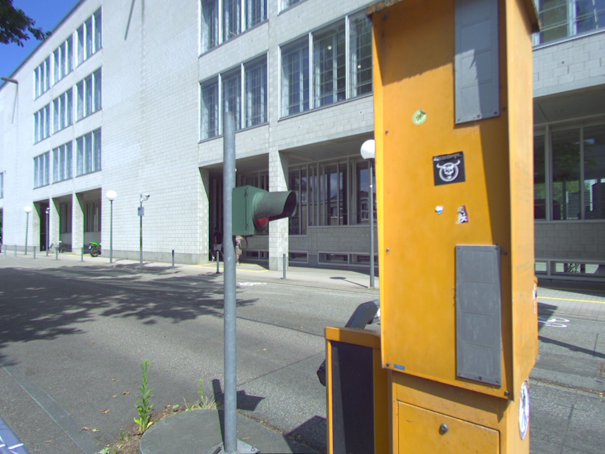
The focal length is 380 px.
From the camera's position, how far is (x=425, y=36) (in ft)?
3.55

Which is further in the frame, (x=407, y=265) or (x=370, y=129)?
(x=407, y=265)

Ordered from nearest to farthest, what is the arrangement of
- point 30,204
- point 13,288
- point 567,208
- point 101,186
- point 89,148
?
point 13,288 → point 567,208 → point 101,186 → point 89,148 → point 30,204

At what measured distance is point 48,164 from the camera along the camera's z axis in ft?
110

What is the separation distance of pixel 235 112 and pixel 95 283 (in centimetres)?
1027

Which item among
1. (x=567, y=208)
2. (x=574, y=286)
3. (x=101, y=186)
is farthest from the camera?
(x=101, y=186)

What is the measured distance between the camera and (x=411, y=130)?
1.31 metres

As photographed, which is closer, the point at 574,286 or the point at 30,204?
the point at 574,286

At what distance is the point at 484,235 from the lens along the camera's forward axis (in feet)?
41.8

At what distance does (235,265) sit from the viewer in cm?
1785

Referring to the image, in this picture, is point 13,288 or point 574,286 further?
point 574,286

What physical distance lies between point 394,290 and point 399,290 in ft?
0.40

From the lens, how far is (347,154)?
1611 centimetres

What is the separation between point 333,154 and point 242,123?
1423 cm

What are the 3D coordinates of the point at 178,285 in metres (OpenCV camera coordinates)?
(-3.47, 1.60, 10.41)

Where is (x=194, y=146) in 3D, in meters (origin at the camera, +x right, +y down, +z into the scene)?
(-5.44, -3.94, 18.68)

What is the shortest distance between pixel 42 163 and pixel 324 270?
33.3 meters

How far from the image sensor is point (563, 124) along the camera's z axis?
11.9m

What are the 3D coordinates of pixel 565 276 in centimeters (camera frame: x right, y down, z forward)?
(758, 140, 1129)

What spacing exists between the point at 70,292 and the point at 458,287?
992 centimetres

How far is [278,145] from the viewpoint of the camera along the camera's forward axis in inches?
591

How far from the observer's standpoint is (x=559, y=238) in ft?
37.7

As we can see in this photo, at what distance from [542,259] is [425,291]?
510 centimetres
